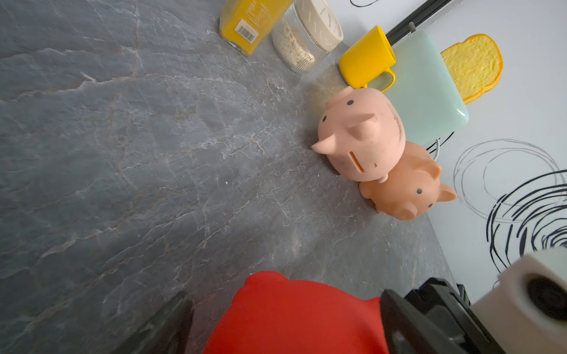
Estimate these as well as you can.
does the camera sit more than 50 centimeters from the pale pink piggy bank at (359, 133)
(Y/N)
N

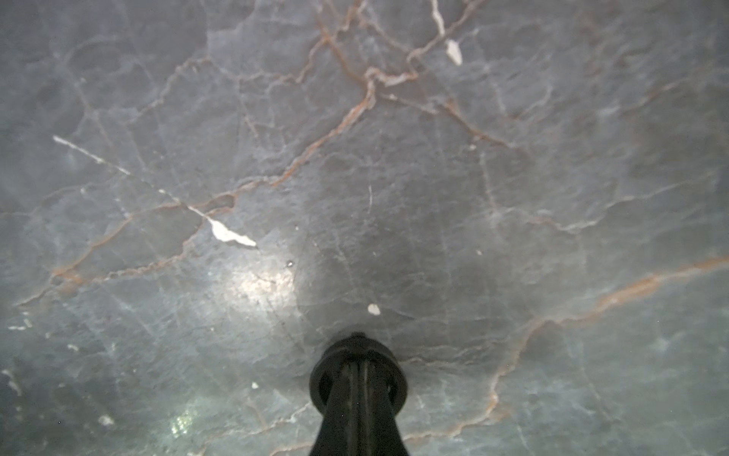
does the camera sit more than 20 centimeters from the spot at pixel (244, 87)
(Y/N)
N

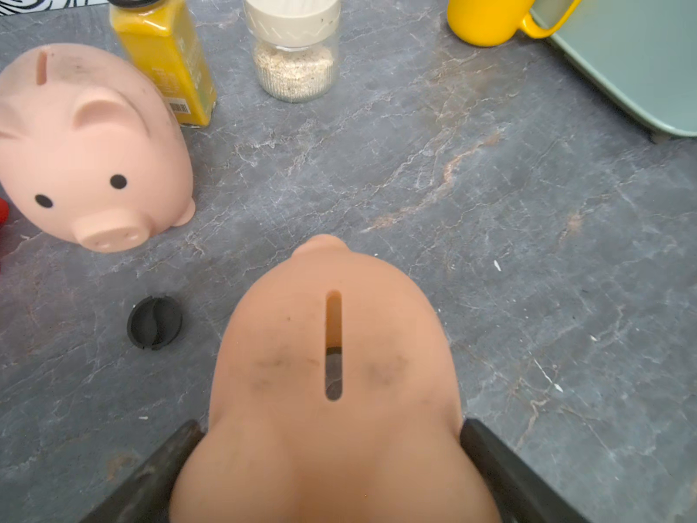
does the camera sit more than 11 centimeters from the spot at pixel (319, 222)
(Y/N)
Y

